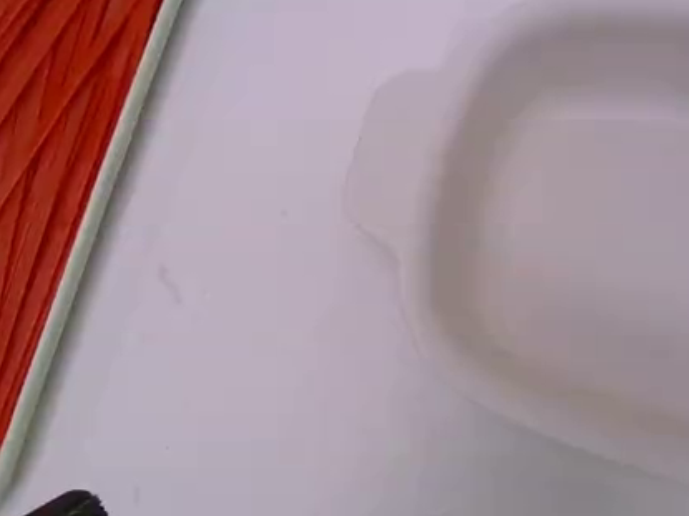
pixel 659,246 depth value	222mm
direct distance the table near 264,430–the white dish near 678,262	163mm
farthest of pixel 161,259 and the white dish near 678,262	pixel 161,259
